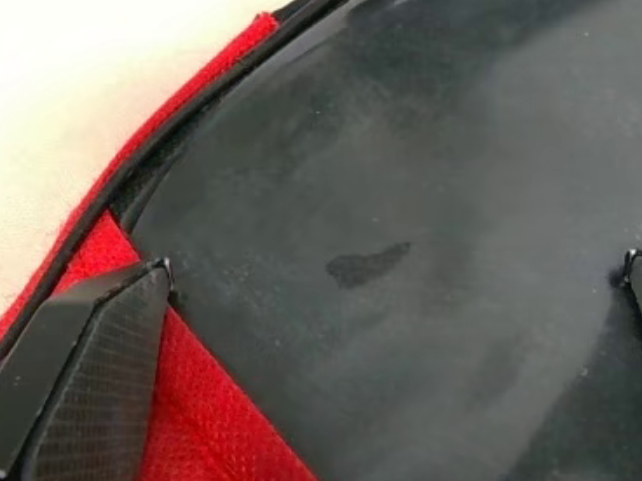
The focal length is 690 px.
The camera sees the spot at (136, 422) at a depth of 8 cm.
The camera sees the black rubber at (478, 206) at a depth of 11 cm.
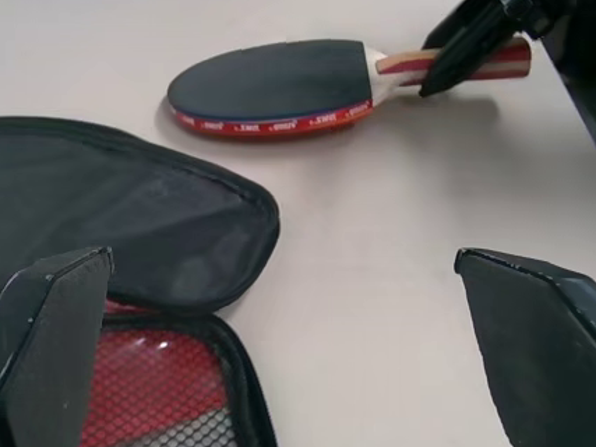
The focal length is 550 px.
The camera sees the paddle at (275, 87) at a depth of 40 cm.
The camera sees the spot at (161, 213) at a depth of 31 cm.
